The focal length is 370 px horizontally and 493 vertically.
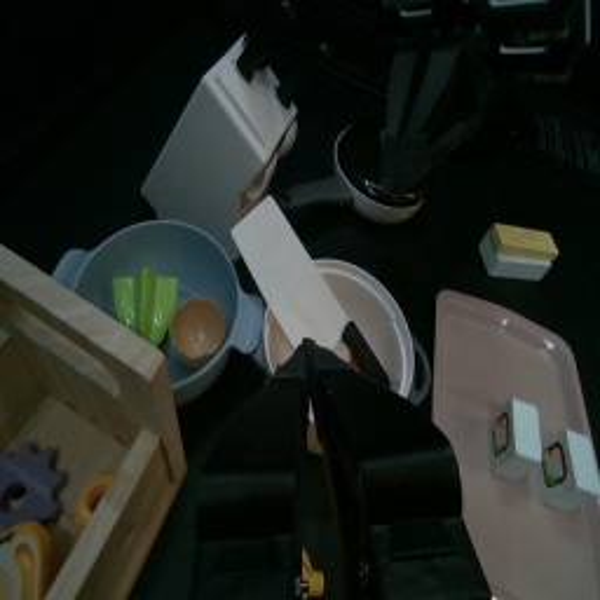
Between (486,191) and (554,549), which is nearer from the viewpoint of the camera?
(554,549)

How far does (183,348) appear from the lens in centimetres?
28.2

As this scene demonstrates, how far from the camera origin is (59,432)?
0.249 metres

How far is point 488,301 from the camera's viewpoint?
0.390 m

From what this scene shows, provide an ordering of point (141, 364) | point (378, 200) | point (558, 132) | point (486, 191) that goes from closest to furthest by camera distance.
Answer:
point (141, 364) < point (378, 200) < point (486, 191) < point (558, 132)

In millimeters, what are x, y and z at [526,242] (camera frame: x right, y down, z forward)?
(246, -49, 397)

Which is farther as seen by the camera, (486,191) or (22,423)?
(486,191)

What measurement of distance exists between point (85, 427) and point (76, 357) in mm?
77

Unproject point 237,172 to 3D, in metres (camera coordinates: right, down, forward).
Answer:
(-0.050, -0.079, 0.295)

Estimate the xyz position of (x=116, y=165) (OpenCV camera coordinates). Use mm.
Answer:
(-195, -109, 386)

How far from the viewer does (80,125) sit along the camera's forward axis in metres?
0.403

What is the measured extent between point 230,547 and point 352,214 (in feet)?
1.210

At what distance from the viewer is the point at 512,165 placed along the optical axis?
0.518 meters

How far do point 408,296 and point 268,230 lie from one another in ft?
0.537

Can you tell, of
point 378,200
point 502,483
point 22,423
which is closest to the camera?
point 22,423

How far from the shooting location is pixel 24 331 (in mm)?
199

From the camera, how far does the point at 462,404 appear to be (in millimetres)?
324

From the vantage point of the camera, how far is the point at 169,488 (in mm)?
244

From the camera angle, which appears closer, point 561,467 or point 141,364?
point 141,364

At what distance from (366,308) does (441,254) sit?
14.8 centimetres

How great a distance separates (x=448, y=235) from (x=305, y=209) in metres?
0.173

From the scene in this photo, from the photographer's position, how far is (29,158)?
0.361m
